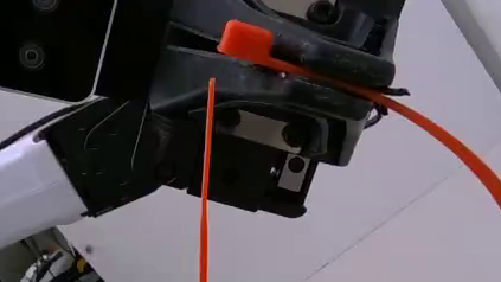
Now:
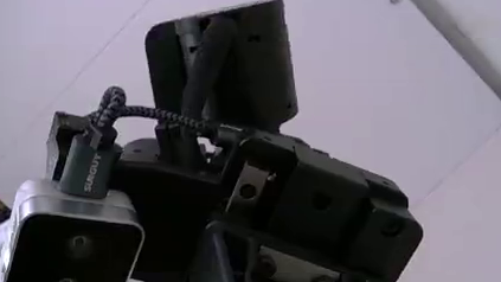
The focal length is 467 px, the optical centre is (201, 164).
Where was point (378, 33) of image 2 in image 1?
hidden
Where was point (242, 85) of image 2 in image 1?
moved
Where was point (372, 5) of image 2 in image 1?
out of view
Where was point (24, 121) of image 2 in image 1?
hidden
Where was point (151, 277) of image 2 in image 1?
moved
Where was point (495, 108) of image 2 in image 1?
out of view
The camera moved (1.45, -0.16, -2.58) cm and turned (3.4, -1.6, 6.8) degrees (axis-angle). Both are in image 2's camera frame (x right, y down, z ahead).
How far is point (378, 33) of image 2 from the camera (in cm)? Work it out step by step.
Match in image 1: hidden, so can't triangulate
Depth by eye ≈ 81.7 cm
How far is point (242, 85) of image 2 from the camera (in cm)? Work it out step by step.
Match in image 1: it moved, so can't triangulate
Depth by eye ≈ 21.4 cm
